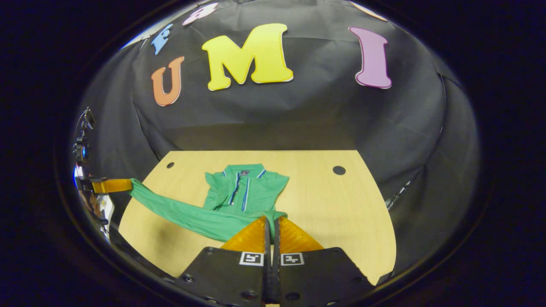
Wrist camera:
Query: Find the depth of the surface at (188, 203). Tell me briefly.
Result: Measured from the camera, the surface at (188, 203) is 0.396 meters away.
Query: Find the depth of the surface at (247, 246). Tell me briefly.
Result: Measured from the camera, the surface at (247, 246) is 0.078 meters away.
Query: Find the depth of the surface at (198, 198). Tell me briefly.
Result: Measured from the camera, the surface at (198, 198) is 0.418 meters away.
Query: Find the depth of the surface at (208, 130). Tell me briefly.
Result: Measured from the camera, the surface at (208, 130) is 0.578 meters away.
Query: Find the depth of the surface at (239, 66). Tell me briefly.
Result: Measured from the camera, the surface at (239, 66) is 0.375 meters away.
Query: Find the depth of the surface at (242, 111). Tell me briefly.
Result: Measured from the camera, the surface at (242, 111) is 0.495 meters away.
